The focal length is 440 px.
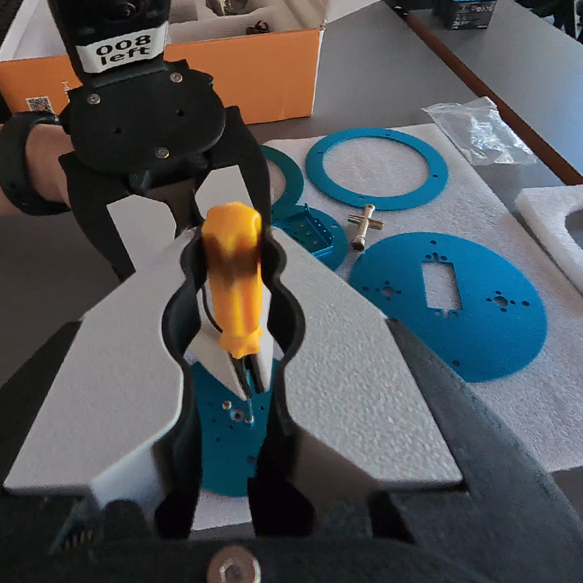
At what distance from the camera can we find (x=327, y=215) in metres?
0.340

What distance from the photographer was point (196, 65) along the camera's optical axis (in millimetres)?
373

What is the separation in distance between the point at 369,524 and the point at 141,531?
0.030 metres

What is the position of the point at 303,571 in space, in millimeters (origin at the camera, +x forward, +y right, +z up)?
(53, 1, -32)

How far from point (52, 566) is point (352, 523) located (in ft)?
0.123

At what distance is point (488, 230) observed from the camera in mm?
341

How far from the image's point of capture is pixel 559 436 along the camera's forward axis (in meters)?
0.247

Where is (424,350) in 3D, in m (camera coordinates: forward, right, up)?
(0.091, 0.026, -0.011)

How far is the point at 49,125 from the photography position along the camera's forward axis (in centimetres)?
26.5

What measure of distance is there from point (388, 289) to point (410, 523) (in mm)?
246

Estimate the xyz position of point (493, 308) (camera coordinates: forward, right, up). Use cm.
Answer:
(29.5, 12.5, -0.9)

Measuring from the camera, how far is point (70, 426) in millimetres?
69

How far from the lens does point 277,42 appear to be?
0.376m

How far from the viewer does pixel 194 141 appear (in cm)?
19.3

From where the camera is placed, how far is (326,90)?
48.0 cm
